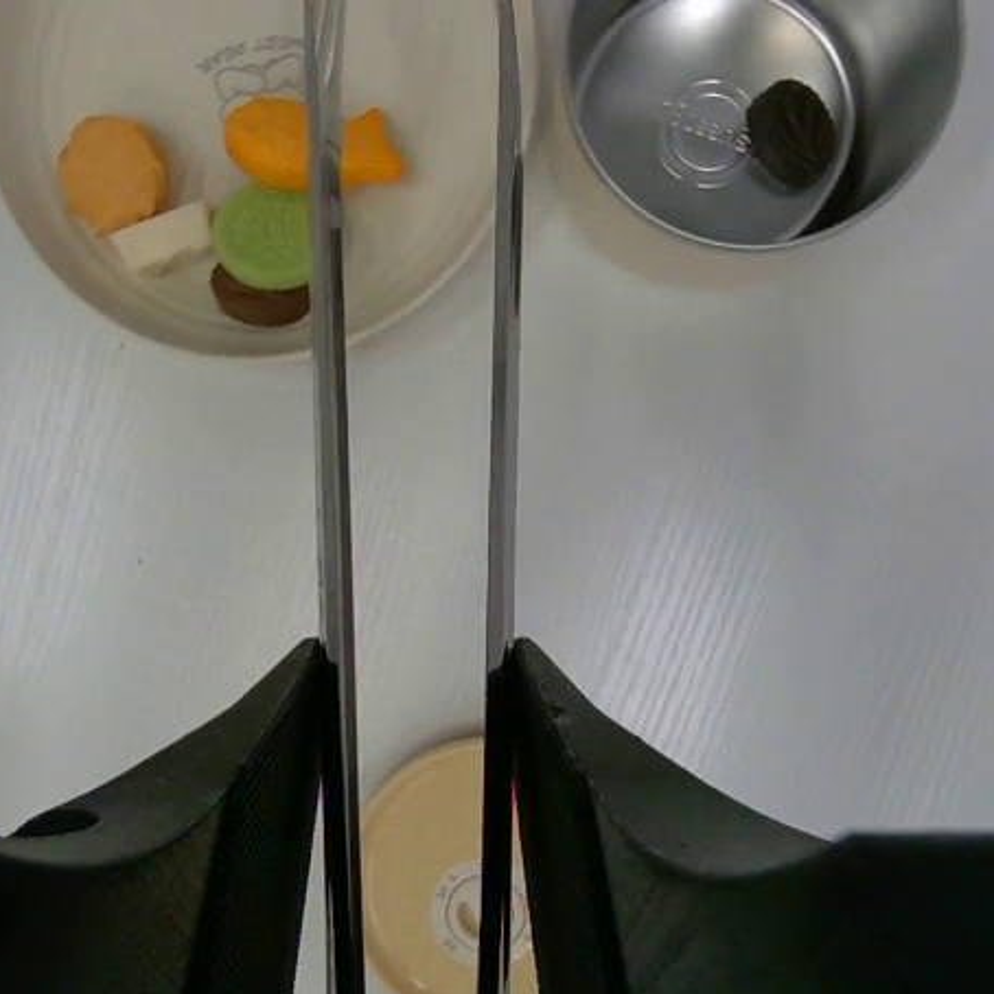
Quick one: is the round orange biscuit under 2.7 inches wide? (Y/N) Y
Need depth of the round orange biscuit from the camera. around 11.9 inches
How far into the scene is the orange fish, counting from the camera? around 11.6 inches
